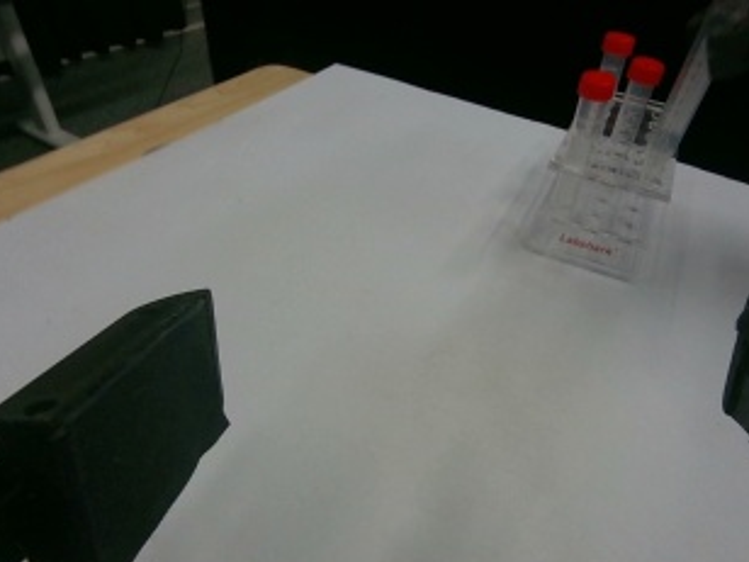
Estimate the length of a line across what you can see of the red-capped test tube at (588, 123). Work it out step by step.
True size ≈ 6.2 cm
Edges: (578, 172), (600, 72)
Size in pixels = sqrt((600 - 578)^2 + (172 - 72)^2) = 102 px
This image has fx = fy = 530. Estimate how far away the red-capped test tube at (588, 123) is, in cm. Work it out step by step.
Depth = focal length * true size / size in pixels = 530 * 6.2 / 102 = 32.2 cm
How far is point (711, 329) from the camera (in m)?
0.347
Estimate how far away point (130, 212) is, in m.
0.381
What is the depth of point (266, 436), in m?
0.260
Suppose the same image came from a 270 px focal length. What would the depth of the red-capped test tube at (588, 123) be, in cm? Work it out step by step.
Depth = focal length * true size / size in pixels = 270 * 6.2 / 102 = 16.4 cm
